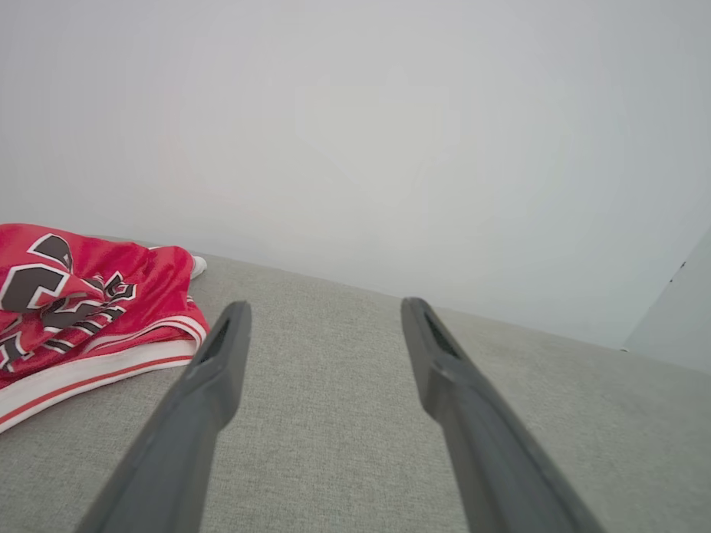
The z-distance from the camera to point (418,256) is sixty-six centimetres.
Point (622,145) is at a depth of sixty-one centimetres.
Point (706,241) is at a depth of seventy-seven centimetres.
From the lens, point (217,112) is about fifty-two centimetres away.
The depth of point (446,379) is eight centimetres.
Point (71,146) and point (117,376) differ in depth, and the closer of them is point (117,376).
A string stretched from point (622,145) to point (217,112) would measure sixty-three centimetres.
